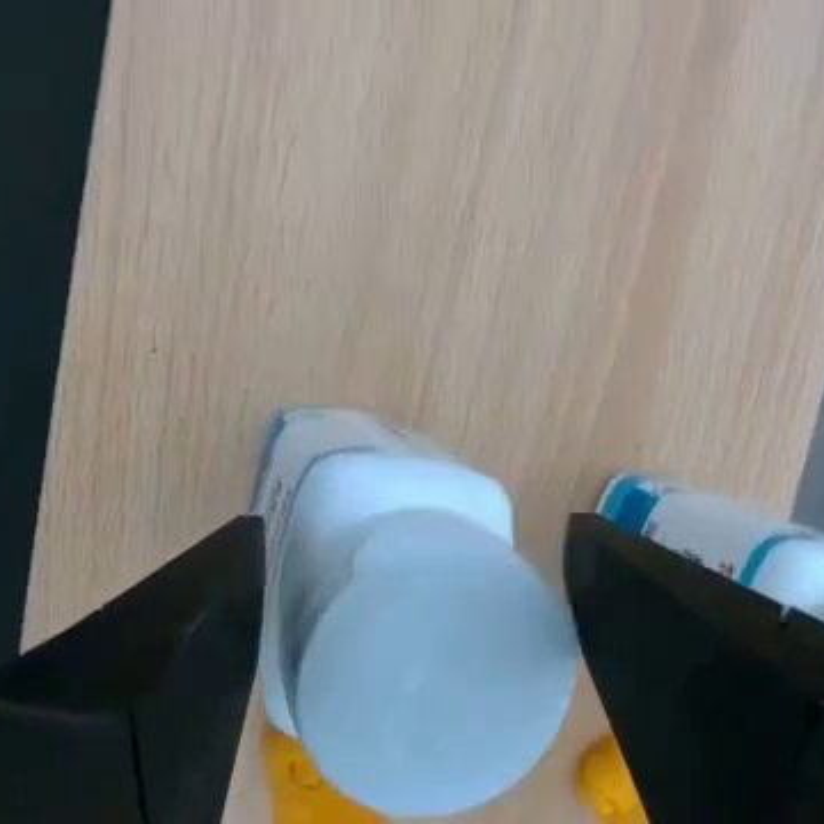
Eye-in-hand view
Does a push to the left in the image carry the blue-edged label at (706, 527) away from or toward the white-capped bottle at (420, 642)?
toward
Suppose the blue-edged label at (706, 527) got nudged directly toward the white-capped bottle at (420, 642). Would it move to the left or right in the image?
left
